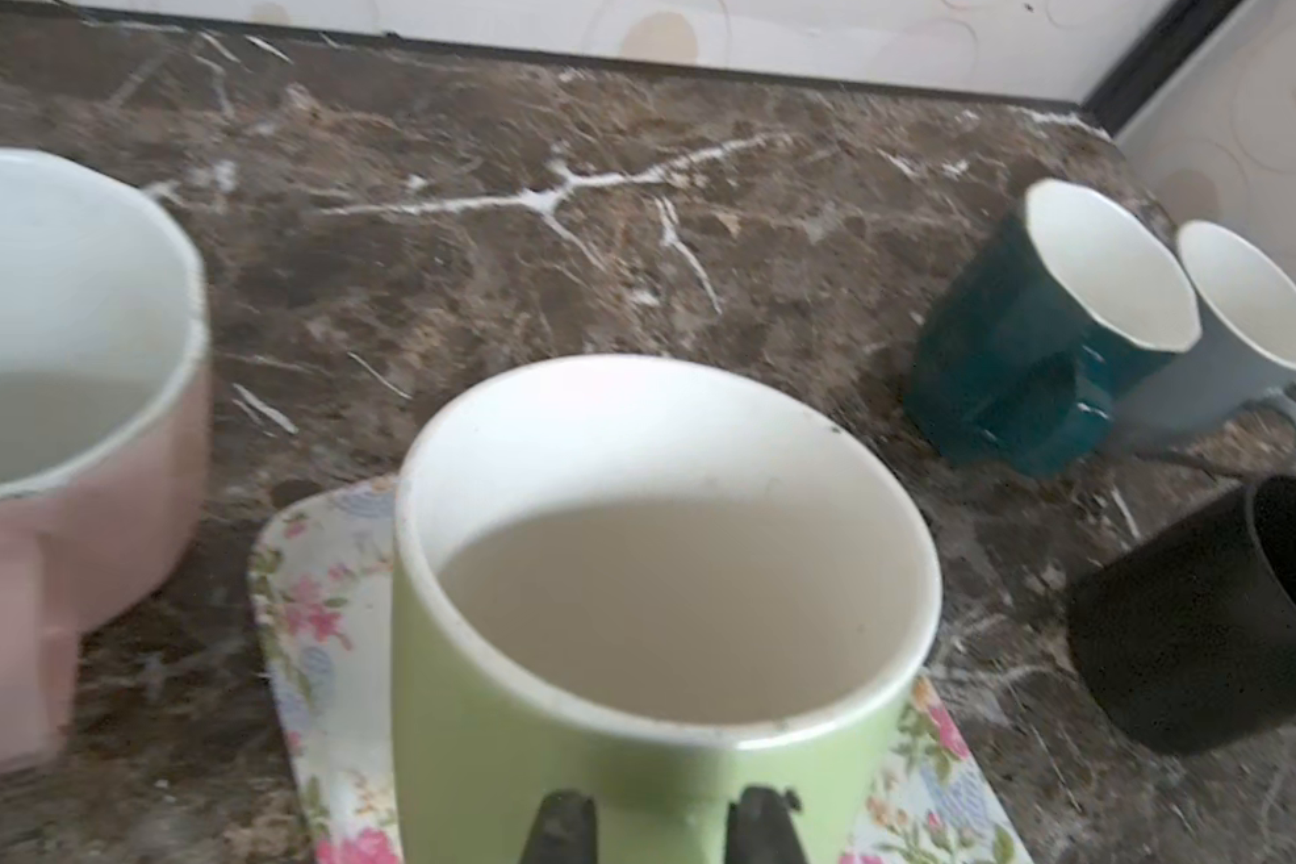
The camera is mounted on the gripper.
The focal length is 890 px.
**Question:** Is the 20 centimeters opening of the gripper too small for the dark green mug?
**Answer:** no

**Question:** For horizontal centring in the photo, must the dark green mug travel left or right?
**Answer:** left

